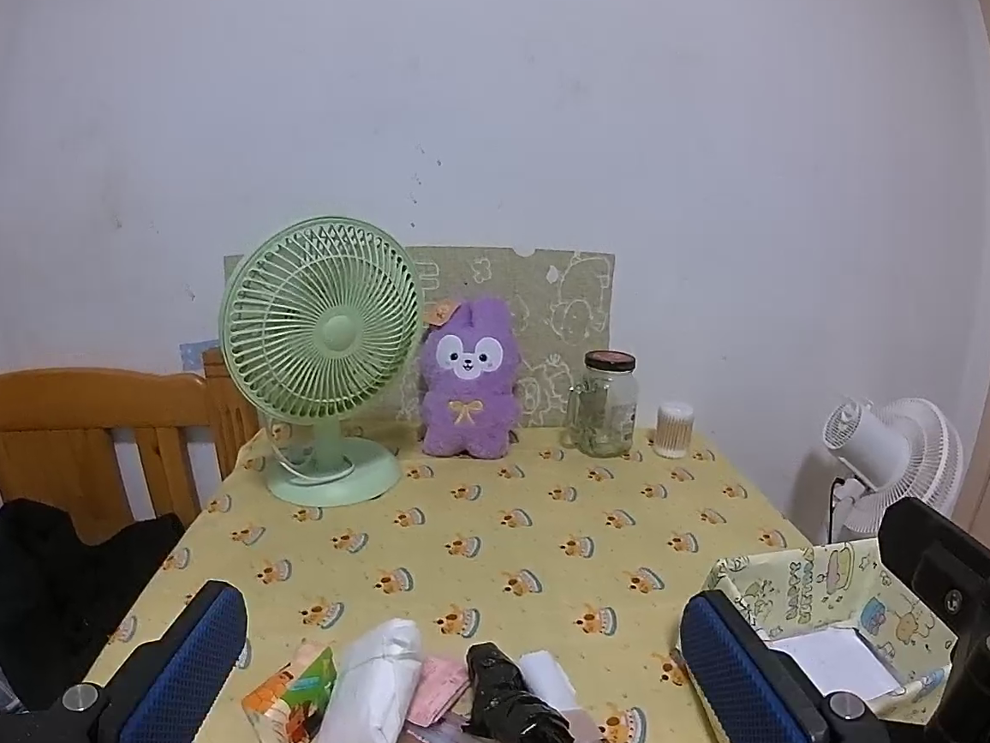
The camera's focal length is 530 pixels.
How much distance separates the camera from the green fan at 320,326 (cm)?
49

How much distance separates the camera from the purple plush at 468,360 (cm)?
71

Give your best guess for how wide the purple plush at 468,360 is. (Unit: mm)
124

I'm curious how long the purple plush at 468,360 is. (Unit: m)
0.22

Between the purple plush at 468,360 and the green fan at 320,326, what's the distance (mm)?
269

